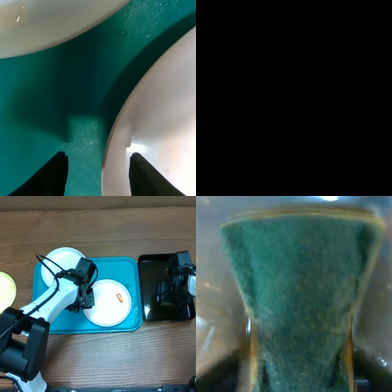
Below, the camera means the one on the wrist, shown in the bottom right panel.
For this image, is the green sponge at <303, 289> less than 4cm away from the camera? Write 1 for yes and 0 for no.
0

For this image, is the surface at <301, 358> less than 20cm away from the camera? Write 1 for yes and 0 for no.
1

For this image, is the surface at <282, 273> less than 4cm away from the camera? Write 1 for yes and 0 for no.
0

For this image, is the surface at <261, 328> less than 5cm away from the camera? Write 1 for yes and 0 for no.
0

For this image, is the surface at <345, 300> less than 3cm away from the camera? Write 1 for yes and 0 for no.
0

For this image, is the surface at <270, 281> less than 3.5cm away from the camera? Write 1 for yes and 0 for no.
0

